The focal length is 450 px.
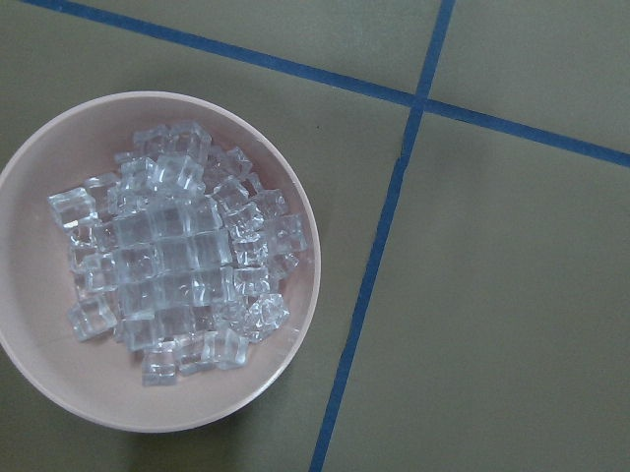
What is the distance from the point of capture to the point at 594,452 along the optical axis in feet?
1.20

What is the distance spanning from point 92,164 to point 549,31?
0.35 metres

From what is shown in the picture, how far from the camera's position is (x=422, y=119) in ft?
1.17

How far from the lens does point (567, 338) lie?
36.3cm

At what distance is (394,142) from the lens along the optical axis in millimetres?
357

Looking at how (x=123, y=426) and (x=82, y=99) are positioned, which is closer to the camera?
(x=123, y=426)

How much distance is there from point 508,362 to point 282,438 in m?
0.19

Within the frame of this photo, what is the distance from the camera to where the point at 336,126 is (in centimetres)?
35.7

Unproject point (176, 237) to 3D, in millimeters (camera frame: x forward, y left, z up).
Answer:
(300, 92, -2)

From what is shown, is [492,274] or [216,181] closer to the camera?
[216,181]

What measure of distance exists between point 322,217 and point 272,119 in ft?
0.28

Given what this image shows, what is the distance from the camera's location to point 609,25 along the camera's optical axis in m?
0.35

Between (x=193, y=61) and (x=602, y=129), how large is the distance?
1.065 ft

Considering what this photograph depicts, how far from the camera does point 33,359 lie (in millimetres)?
280

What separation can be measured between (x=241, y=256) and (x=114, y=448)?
0.20 metres

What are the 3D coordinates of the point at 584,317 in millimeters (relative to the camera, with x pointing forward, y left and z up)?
(362, -213, -66)

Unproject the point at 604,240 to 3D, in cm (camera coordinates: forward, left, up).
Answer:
(35.9, -22.8, -0.5)

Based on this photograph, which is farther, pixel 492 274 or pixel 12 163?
pixel 492 274

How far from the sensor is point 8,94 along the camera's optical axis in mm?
358

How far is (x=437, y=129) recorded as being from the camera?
14.03 inches

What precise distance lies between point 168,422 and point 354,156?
0.23 m
